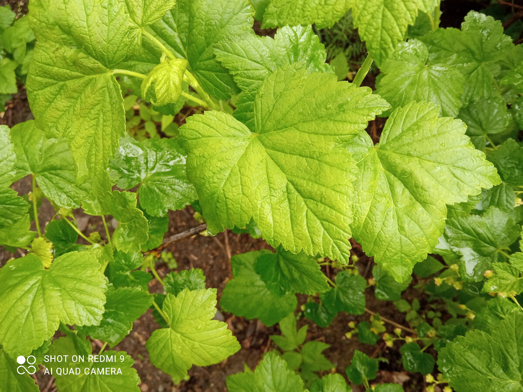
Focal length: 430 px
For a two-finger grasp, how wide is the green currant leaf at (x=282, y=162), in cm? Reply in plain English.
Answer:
Width-wise, the green currant leaf at (x=282, y=162) comes in at 9.0cm.
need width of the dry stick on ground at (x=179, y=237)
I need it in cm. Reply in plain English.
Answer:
Edge to edge, the dry stick on ground at (x=179, y=237) spans 0.6cm.
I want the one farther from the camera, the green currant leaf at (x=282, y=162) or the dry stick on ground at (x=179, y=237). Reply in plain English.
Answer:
As for the green currant leaf at (x=282, y=162) and the dry stick on ground at (x=179, y=237), the farther away is the dry stick on ground.
